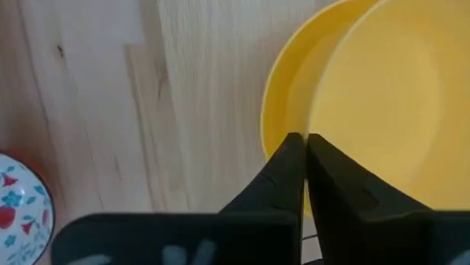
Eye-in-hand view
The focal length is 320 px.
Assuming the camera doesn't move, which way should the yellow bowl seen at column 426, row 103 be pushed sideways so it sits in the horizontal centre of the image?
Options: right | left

left

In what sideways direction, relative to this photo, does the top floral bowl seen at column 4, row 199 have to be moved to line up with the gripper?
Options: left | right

right

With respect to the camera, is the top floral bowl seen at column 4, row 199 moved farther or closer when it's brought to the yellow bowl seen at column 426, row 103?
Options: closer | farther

closer

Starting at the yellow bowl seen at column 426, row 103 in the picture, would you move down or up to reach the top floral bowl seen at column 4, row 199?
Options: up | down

down

